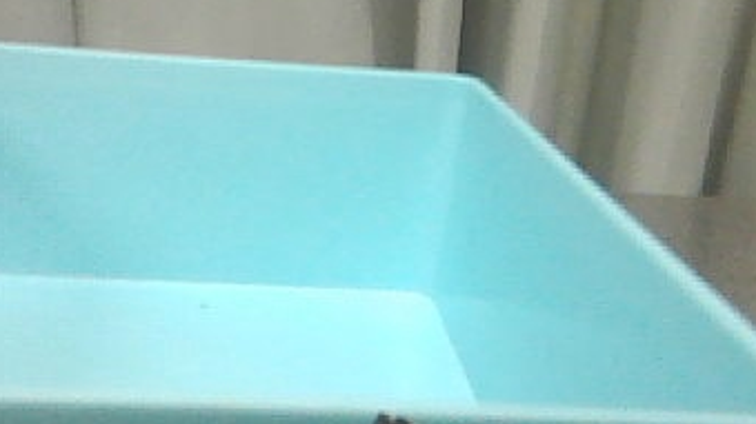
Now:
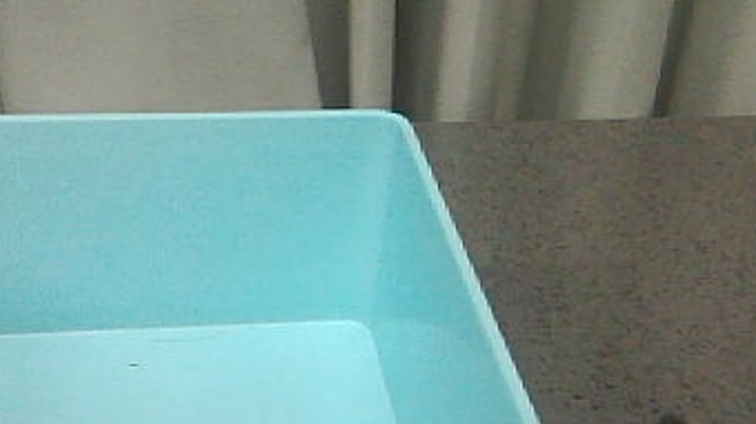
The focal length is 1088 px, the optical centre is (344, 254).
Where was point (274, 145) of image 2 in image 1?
[357, 101]
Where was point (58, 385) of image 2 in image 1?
[133, 316]
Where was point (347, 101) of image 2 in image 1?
hidden
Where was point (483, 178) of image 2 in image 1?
hidden
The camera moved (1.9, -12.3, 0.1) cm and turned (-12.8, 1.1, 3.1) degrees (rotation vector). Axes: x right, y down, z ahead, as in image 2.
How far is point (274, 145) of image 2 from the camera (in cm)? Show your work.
Same point in image 1: (357, 101)
Lens distortion: small
With the camera's turn undone = (357, 101) rotated by (12.8, -1.1, -3.1) degrees = (321, -159)
Disparity in y = -159 - 145 = -304 px
Pixels from centre = -159 - 254 = -413 px
Depth = (focal length × move down - pixels from centre × move ahead) / disparity = (1088 × (-12.3) - (-413) × 0.1) / (-304) = (-13382.4 - (-41.3)) / (-304) = -13341.1 / (-304) = 43.9 cm
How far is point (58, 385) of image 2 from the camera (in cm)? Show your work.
Same point in image 1: (133, 316)
Lens distortion: small
With the camera's turn undone = (133, 316) rotated by (12.8, -1.1, -3.1) degrees = (106, 83)
Disparity in y = 83 - 385 = -302 px
Pixels from centre = 83 - 254 = -171 px
Depth = (focal length × move down - pixels from centre × move ahead) / disparity = (1088 × (-12.3) - (-171) × 0.1) / (-302) = (-13382.4 - (-17.1)) / (-302) = -13365.3 / (-302) = 44.3 cm
